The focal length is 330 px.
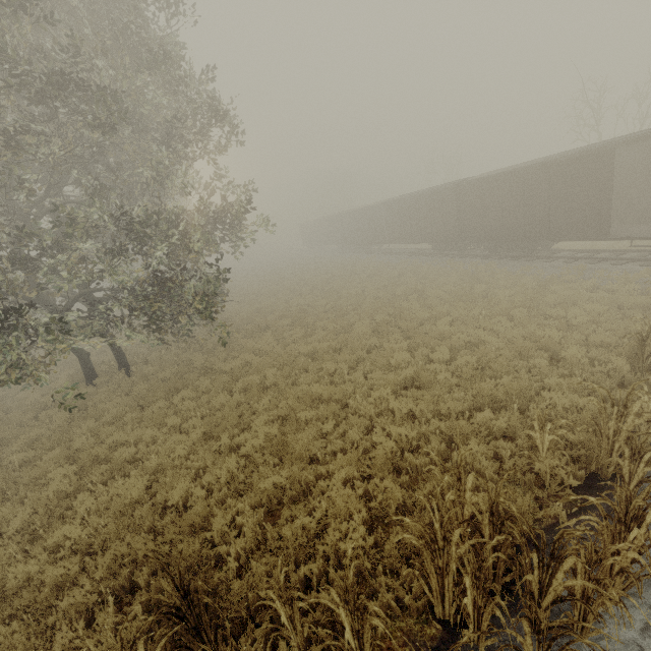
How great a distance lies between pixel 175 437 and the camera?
8.41 meters

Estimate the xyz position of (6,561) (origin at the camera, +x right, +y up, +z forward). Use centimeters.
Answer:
(-558, -414, 569)

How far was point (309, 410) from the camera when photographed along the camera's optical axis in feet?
27.8

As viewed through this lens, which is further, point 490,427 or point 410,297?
point 410,297

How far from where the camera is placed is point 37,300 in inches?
482

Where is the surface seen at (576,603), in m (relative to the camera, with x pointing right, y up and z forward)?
(2.68, -2.97, 3.47)

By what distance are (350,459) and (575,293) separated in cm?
1093

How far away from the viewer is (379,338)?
40.2ft

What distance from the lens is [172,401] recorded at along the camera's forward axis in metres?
10.0

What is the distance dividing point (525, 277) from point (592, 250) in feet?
14.2

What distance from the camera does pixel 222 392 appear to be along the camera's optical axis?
10766 mm

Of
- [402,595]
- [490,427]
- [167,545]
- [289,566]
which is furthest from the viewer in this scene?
[490,427]

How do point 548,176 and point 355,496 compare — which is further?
point 548,176

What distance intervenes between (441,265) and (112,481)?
69.6ft

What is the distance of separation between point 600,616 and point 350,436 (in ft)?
15.0

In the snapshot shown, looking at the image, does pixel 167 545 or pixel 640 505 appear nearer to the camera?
pixel 640 505

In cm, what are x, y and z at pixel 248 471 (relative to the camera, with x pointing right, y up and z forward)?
(-162, -308, 687)

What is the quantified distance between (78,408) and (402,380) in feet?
38.3

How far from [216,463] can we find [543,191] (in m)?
17.9

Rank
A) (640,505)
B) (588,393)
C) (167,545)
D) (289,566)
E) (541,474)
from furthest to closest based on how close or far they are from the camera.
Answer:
(588,393)
(541,474)
(167,545)
(289,566)
(640,505)

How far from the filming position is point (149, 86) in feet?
33.0

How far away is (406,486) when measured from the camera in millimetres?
5934
